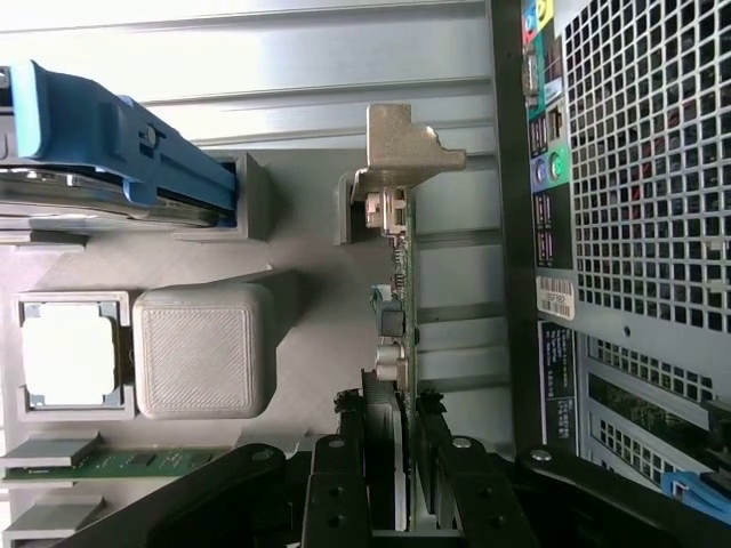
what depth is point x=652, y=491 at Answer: 3.4 inches
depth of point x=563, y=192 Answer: 7.6 inches
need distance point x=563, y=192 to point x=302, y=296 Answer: 5.3 inches
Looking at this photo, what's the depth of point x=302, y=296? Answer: 9.3 inches
